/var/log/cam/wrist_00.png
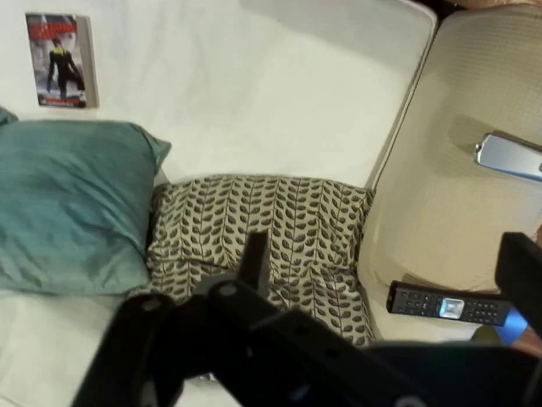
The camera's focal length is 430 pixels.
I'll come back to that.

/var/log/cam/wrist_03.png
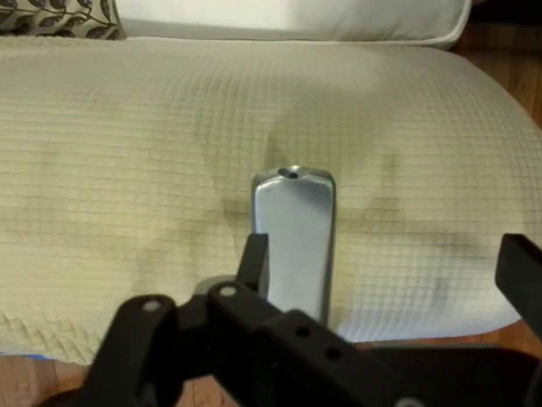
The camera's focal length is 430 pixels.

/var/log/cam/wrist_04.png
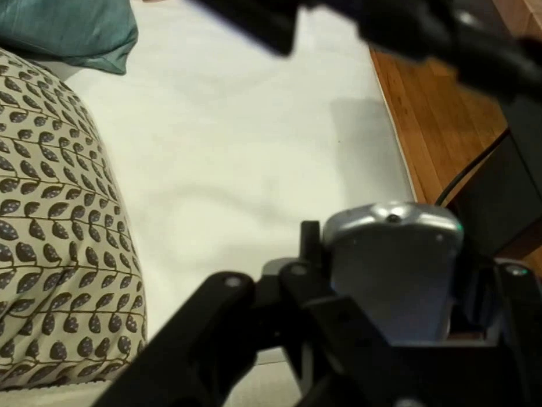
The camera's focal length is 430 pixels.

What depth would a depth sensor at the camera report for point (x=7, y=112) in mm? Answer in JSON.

{"estimate_mm": 424}

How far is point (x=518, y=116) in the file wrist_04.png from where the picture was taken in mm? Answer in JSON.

{"estimate_mm": 413}

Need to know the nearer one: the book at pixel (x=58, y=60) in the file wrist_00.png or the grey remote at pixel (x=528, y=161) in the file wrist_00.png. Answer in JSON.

{"estimate": "grey remote"}

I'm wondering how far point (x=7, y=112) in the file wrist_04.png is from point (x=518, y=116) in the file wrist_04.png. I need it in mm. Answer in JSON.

{"estimate_mm": 498}

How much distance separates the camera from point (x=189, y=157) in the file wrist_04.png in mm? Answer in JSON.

{"estimate_mm": 565}

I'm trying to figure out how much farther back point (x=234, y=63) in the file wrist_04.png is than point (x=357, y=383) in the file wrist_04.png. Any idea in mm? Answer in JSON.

{"estimate_mm": 578}

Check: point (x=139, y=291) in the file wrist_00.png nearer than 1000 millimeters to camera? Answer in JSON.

{"estimate": true}

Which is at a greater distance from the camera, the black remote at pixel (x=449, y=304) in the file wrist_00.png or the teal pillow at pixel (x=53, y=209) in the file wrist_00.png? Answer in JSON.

{"estimate": "teal pillow"}

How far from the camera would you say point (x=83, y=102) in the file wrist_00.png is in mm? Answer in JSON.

{"estimate_mm": 870}

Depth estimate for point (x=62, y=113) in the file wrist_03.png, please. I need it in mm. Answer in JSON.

{"estimate_mm": 278}

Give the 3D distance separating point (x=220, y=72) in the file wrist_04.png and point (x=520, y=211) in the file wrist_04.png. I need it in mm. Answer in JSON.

{"estimate_mm": 444}

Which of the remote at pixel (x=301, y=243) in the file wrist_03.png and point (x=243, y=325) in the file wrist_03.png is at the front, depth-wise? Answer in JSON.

{"estimate": "point (x=243, y=325) in the file wrist_03.png"}

